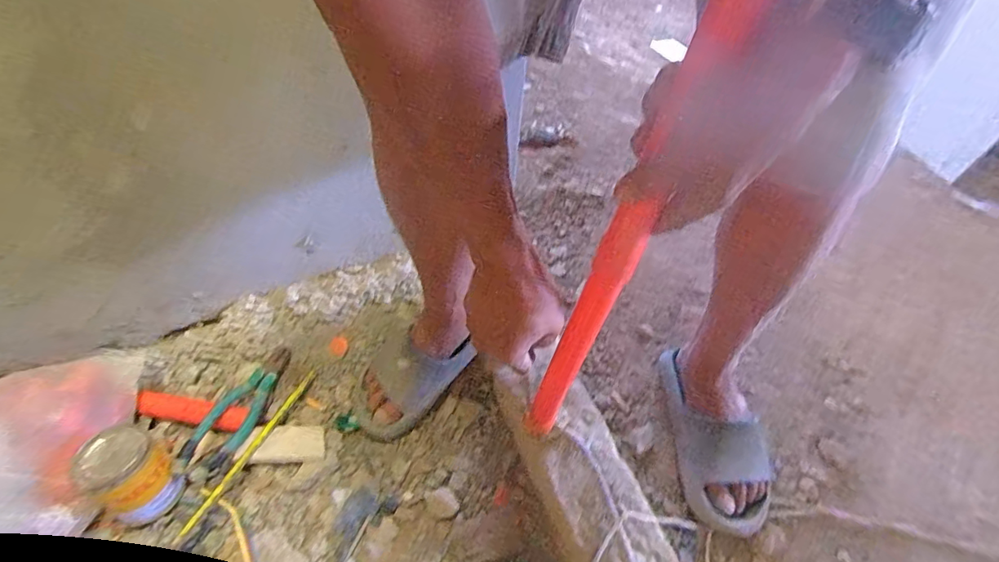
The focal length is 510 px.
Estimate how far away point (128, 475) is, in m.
0.586
